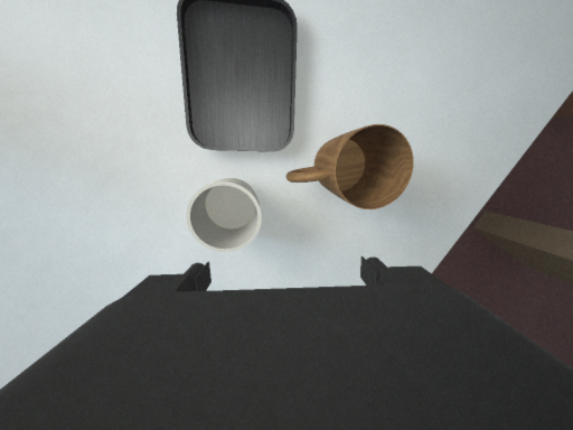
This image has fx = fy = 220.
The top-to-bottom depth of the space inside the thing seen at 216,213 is 2.3in.
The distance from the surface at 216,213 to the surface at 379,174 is 7.8in.
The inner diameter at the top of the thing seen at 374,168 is 2.9in.
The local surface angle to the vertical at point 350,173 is 90 deg.
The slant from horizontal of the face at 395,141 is 89 deg.
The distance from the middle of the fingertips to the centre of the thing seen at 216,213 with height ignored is 2.0in.
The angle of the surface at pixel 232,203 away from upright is 90 deg.
